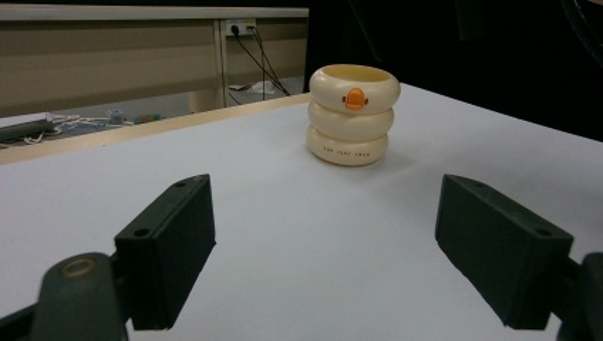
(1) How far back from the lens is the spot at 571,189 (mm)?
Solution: That's 358 mm.
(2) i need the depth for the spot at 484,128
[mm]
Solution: Maybe 505 mm.
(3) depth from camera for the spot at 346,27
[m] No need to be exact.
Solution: Around 1.09 m.
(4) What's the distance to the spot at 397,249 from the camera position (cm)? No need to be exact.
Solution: I'd estimate 26 cm.
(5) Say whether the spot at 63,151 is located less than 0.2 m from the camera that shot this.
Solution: No.
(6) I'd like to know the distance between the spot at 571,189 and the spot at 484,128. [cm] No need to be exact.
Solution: 17 cm
